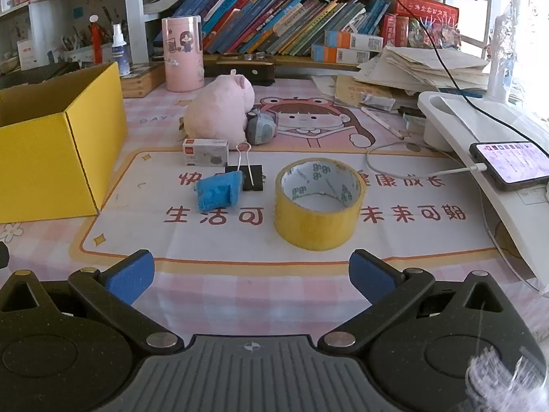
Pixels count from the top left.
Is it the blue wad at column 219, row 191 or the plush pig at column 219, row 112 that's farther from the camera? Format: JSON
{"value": "plush pig"}

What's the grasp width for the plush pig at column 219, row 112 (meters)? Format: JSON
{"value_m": 0.075}

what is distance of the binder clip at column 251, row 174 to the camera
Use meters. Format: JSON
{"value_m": 0.328}

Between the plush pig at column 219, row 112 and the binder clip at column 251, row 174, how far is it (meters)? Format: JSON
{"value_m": 0.093}

